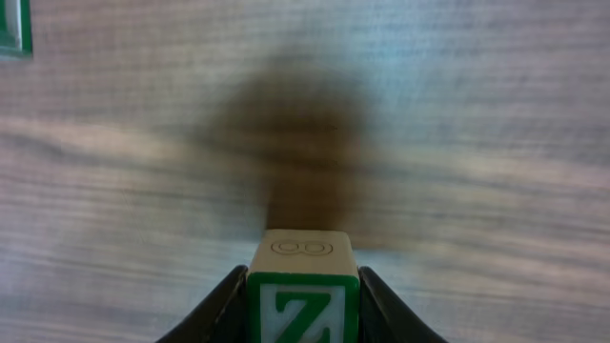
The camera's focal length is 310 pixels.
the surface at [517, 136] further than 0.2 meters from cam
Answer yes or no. no
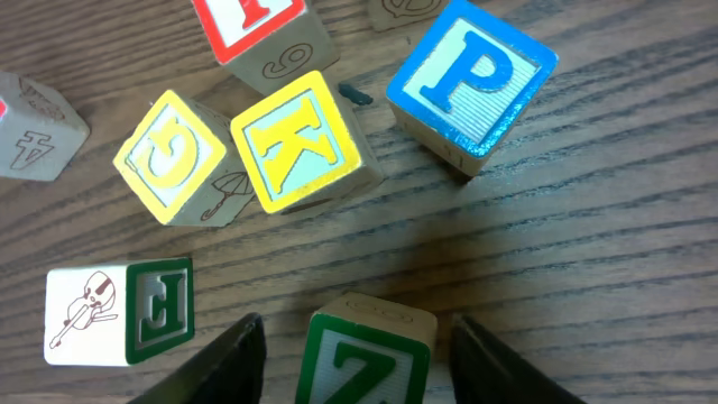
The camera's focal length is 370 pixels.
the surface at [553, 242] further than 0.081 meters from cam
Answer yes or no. yes
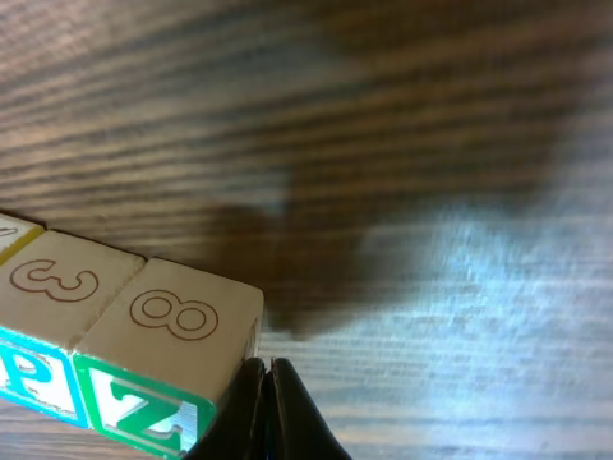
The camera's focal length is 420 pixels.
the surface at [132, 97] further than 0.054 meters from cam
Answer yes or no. yes
